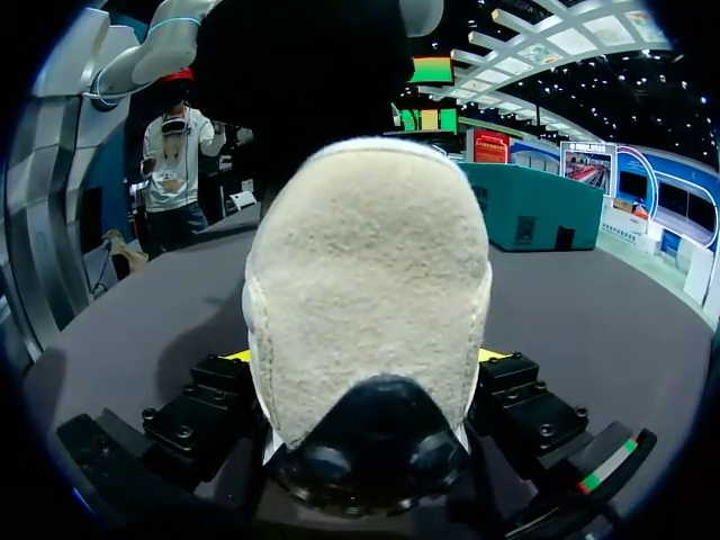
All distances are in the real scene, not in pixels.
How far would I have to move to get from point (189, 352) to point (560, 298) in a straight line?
About 36.4 cm.
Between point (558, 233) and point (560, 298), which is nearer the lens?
Point (560, 298).
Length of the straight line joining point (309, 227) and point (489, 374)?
About 7.5 cm.
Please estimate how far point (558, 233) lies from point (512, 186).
About 14.0 cm.
